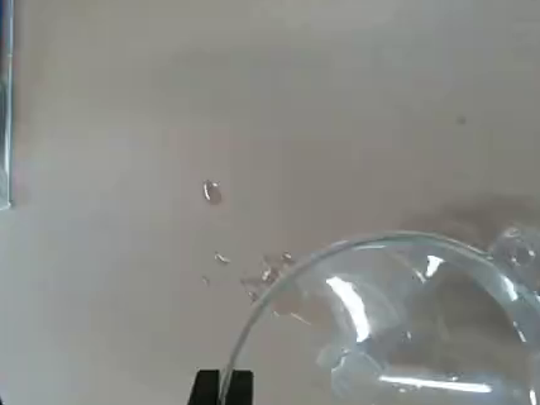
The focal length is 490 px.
Measured from the camera, the funnel at [416, 370] is 9.1 inches away.
Measured from the camera, point [192, 158] is 10.9 inches away.
Measured from the camera, point [111, 346] is 16.3 inches away.
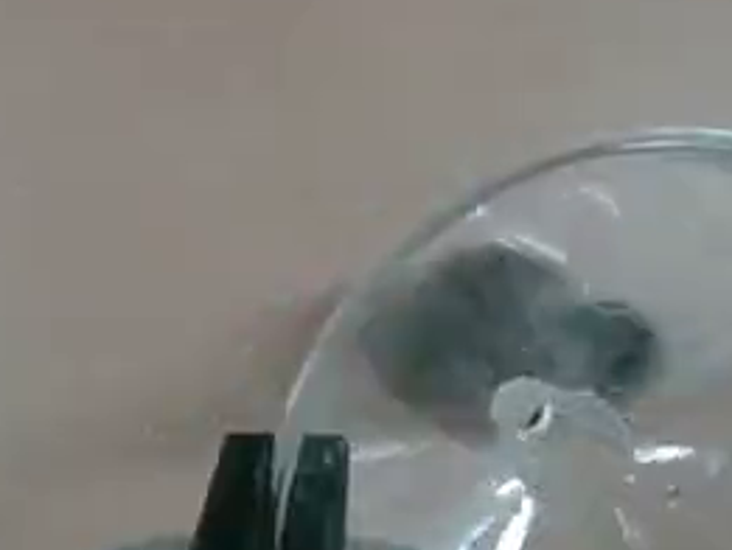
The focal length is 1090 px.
Measured from the camera, point [9, 481] is 23.2 inches away.
Measured from the camera, point [385, 77] is 24.3 inches away.
Measured from the camera, point [315, 509] is 5.2 inches away.
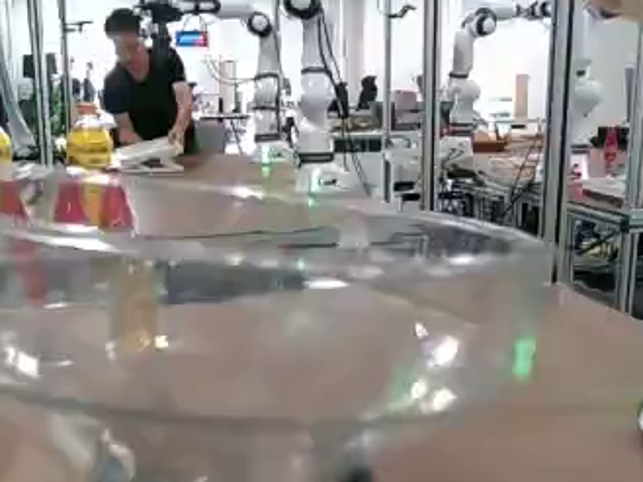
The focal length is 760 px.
Measured from the camera, point [171, 399] is 4.5 inches away.
Measured from the camera, point [413, 264] is 5.0 inches away.
Measured from the camera, point [385, 244] is 7.6 inches away.
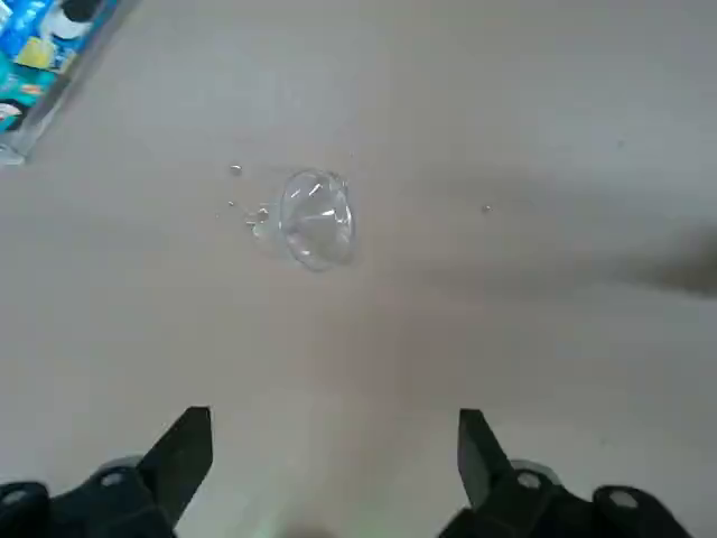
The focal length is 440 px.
Measured from the camera, point [391, 221] is 20.6 inches away.
Measured from the camera, point [85, 462] is 26.0 inches away.
Measured from the camera, the funnel at [316, 221] is 20.8 inches away.
